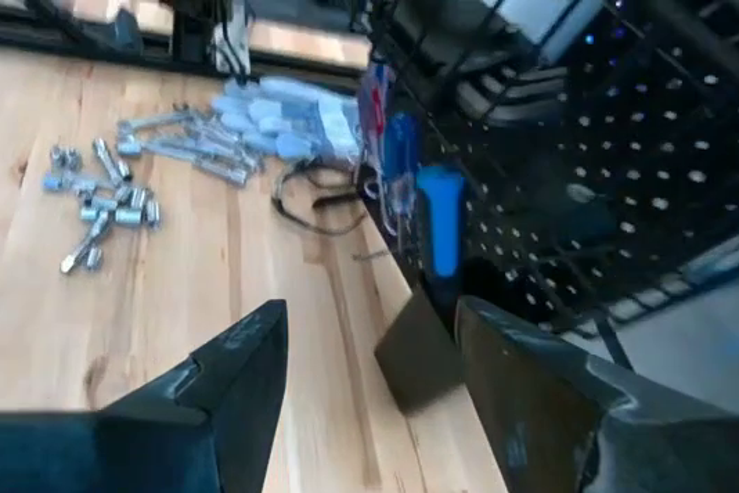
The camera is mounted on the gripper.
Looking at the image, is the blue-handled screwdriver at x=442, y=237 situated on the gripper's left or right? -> Looks like right.
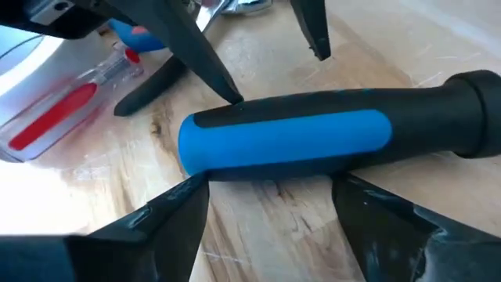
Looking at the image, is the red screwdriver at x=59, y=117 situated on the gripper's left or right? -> Looks like left.
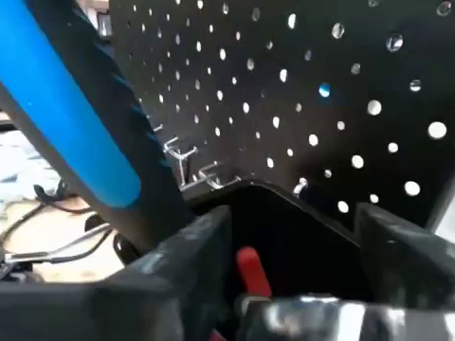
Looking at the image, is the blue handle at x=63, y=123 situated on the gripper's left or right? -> Looks like left.
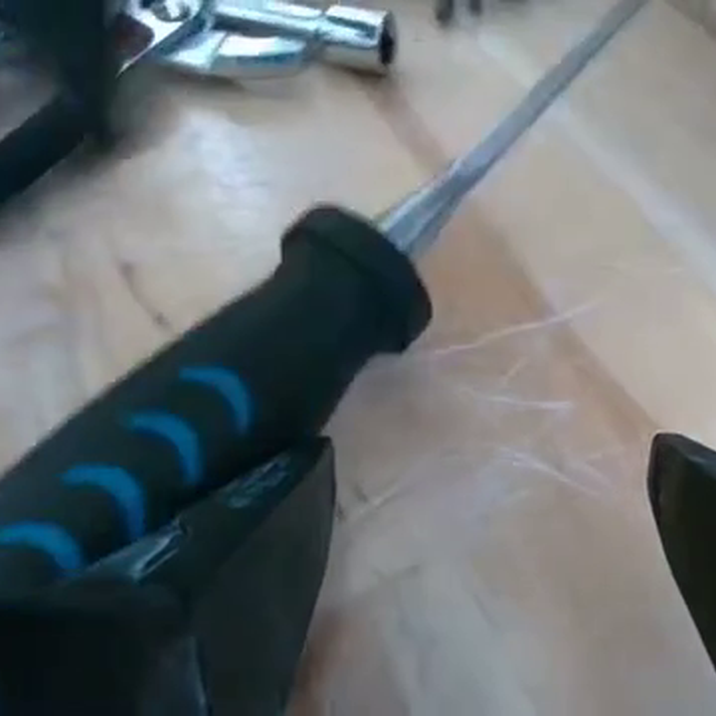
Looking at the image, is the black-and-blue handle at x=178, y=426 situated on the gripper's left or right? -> Looks like left.
